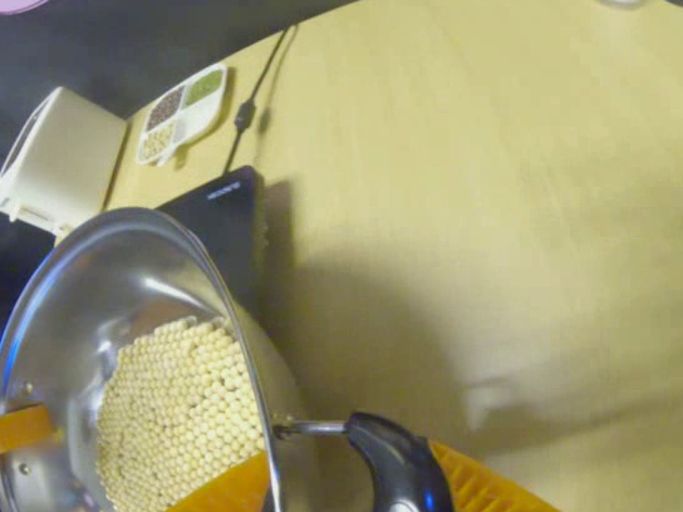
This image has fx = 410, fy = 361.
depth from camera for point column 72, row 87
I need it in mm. 395
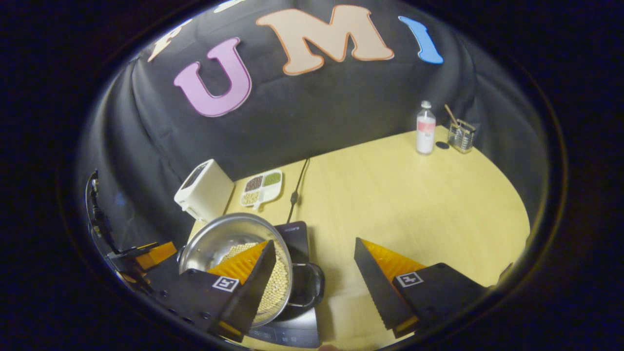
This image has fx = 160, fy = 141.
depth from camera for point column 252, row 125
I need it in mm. 443
